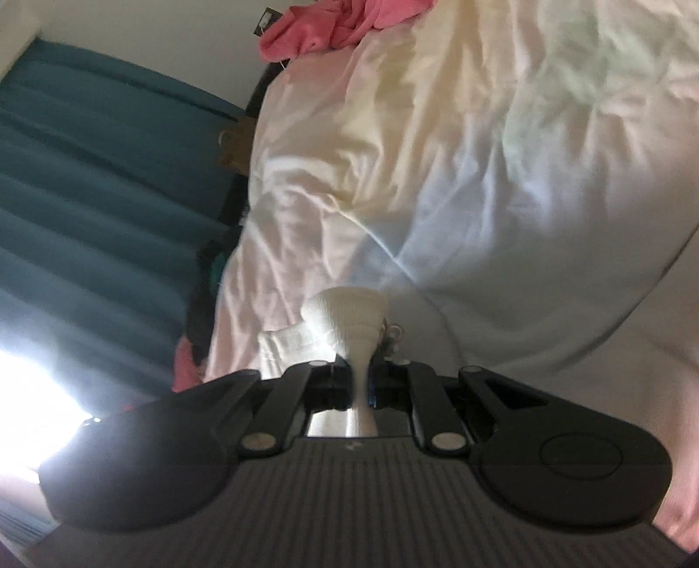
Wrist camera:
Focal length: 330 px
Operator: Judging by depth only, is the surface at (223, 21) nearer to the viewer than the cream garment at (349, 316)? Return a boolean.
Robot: False
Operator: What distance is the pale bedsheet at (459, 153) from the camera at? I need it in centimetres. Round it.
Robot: The pale bedsheet at (459, 153) sits about 23 centimetres away.
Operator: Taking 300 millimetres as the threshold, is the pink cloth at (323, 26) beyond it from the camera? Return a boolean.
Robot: True
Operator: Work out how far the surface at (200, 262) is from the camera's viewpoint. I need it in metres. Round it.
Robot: Around 1.18 metres.
